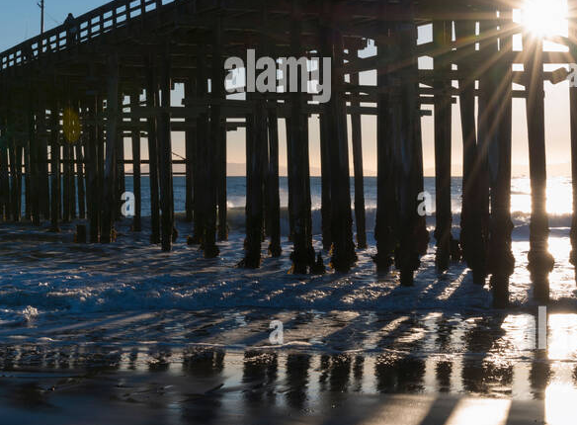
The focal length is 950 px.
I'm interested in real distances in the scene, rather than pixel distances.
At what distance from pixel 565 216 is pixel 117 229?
2849 cm

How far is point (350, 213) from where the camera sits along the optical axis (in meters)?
18.9

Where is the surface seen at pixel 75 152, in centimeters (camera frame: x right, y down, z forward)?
(-906, -255, 4040)

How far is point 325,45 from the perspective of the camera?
59.7 ft

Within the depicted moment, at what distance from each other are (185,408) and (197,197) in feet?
59.5

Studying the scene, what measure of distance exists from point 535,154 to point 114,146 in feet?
55.0

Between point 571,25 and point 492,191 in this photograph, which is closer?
point 571,25

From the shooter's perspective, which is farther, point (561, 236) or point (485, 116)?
point (561, 236)

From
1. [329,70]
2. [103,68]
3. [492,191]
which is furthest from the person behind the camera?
[103,68]

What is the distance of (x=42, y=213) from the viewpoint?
4439cm

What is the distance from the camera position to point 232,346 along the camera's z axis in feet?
36.9

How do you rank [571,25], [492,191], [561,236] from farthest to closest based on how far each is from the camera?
1. [561,236]
2. [492,191]
3. [571,25]

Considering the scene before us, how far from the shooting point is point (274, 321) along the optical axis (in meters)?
13.4

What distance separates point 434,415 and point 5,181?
41.4 meters

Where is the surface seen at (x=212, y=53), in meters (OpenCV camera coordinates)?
(-1.81, -3.79, 22.52)

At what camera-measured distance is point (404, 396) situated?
823 cm

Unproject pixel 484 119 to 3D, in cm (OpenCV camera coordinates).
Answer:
(314, -150, 1522)

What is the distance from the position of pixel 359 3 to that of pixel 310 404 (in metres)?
12.4

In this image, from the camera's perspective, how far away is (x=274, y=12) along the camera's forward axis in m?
20.0

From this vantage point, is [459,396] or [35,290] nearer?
[459,396]

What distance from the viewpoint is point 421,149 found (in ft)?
59.7

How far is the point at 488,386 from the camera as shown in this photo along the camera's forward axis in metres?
8.70

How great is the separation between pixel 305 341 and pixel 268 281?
21.9ft
